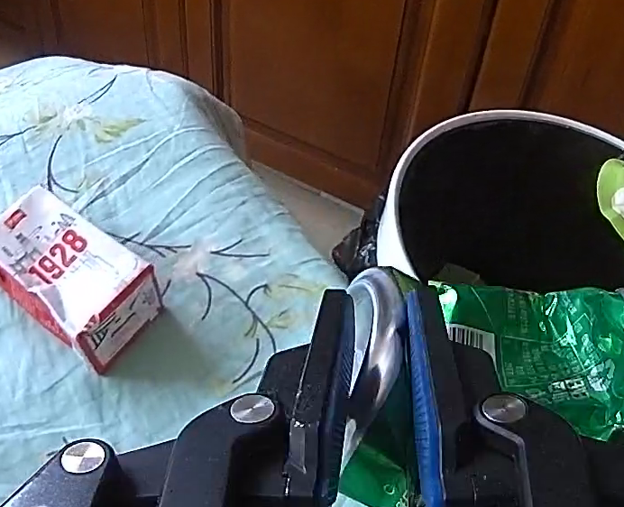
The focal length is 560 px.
1. what is the distance from camera to the point at (45, 24) minus the distance to the point at (529, 403)
In meters, please. Just the number.
0.930
2. If I'm looking through this camera, how far away is the point at (616, 462) (meters)? Just the number.
0.071
3. Is the point at (104, 216) in front of the point at (403, 14), as seen from the camera?
Yes.
4. the depth at the point at (212, 66) (meters)? Just the number.
0.829
5. Is the point at (186, 320) more distant from the camera than 0.5m?
No.
